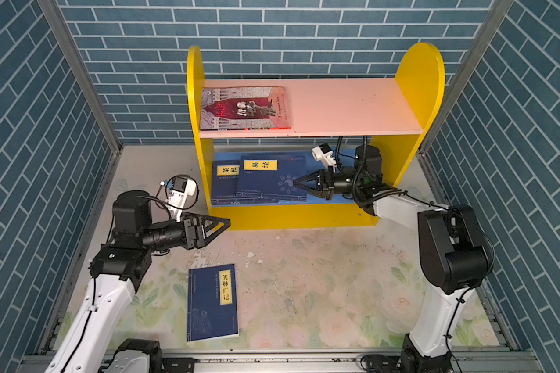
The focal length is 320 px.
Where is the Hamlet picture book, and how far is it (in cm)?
(233, 108), 73.8 cm
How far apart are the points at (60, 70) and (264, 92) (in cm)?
63.9
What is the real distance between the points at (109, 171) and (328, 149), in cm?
83.7
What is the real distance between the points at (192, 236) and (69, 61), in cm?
73.5
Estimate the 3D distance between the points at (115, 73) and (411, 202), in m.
0.951
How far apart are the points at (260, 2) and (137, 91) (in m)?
0.508
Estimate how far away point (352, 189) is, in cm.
79.4
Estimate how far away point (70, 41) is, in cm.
95.2
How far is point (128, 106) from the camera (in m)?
1.157
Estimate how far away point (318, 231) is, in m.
1.007
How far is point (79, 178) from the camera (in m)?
1.040
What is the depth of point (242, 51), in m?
0.990
